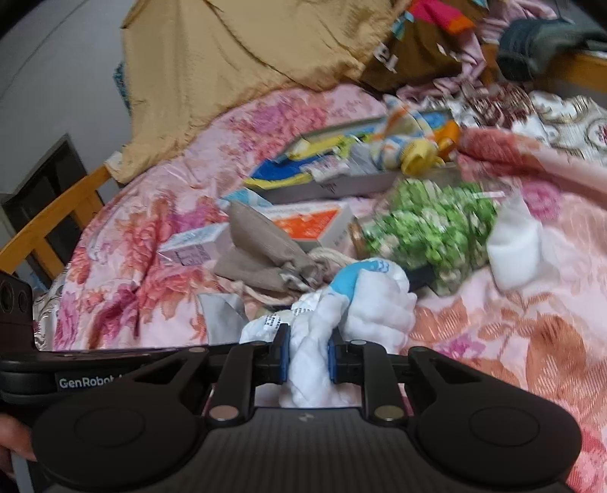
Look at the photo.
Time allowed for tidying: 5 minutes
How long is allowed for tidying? 5 minutes
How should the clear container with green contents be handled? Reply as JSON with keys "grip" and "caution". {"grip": "hold gently but securely around its sides", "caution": "avoid squeezing hard or dropping it"}
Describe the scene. A black gripper reaches toward a bed covered with pink floral fabric. Cloths, small boxes, a grey tray of colourful items and a clear container with green contents are spread over it. More fabrics are draped at the back, including a large tan one.
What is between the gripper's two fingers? It is a bundled white cloth with some light blue on it.
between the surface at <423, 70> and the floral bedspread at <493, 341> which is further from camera the surface at <423, 70>
